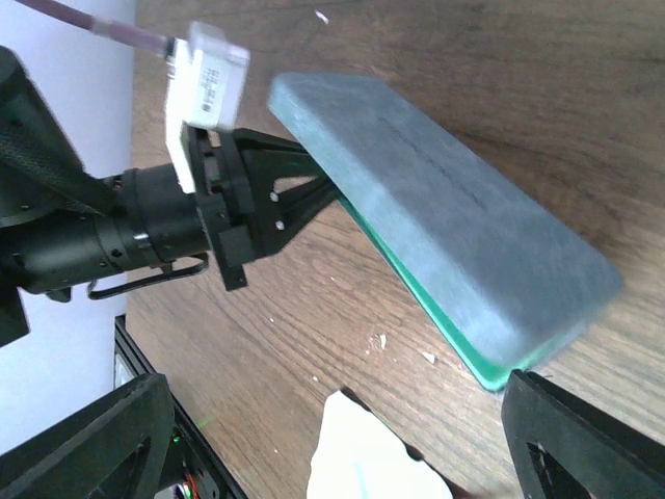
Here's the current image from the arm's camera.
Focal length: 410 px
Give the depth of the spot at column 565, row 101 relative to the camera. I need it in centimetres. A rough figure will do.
18 centimetres
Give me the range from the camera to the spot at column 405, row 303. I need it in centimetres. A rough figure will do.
26 centimetres
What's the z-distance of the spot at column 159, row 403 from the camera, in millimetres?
95 millimetres
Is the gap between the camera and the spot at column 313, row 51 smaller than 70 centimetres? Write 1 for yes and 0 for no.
1
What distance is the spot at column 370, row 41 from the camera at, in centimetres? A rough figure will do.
26 centimetres
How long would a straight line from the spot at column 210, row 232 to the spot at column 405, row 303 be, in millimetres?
128 millimetres
